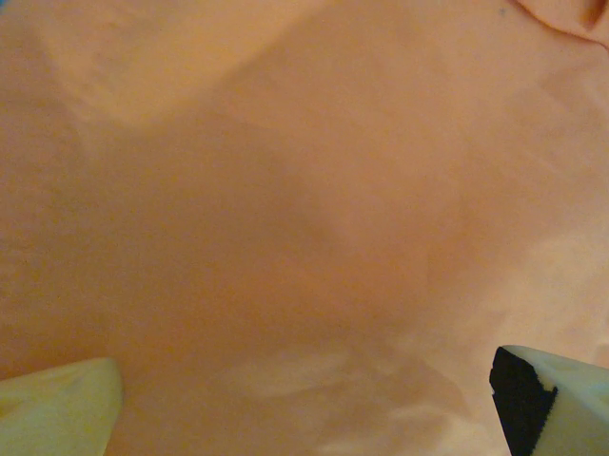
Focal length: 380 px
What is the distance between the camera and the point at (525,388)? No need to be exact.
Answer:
0.08 meters
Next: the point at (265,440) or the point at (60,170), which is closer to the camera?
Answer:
the point at (60,170)
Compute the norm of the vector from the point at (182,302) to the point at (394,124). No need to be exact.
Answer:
0.09 meters
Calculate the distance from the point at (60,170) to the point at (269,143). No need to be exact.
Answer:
0.06 meters
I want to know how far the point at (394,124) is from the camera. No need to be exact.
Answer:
0.13 meters
